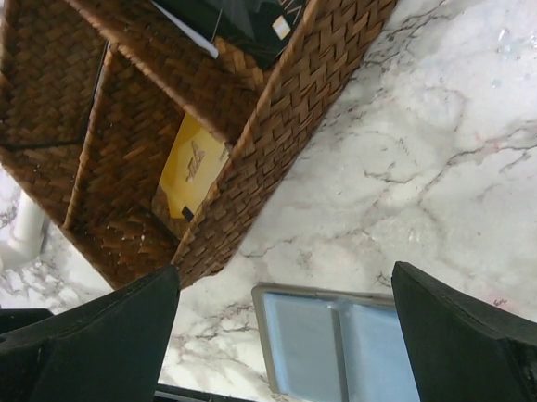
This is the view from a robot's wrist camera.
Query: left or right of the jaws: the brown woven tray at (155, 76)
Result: I'd say left.
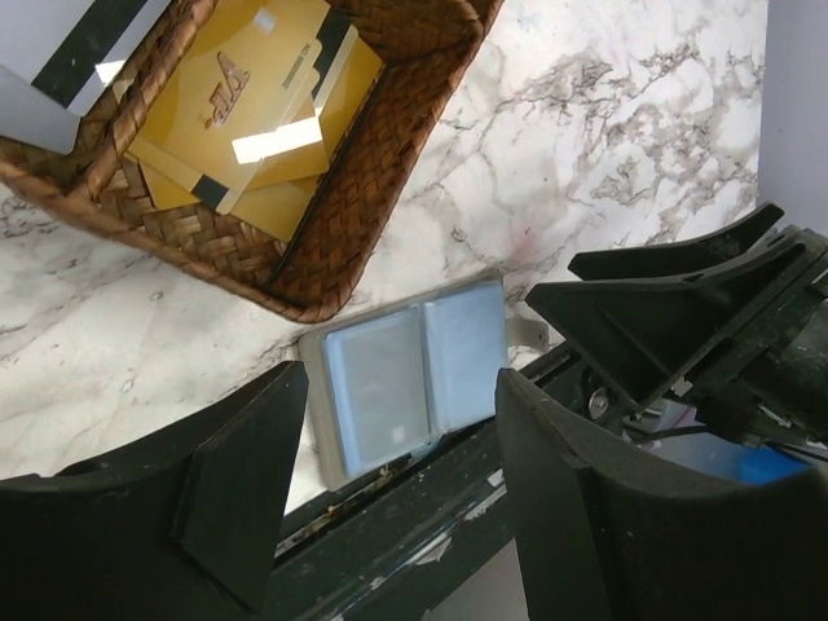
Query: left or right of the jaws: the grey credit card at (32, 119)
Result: I'd say left.
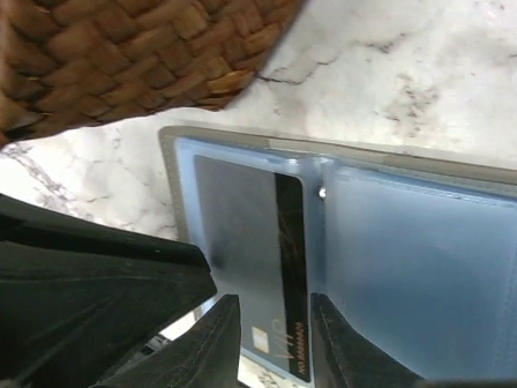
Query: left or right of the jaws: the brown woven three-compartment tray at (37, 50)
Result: I'd say left.
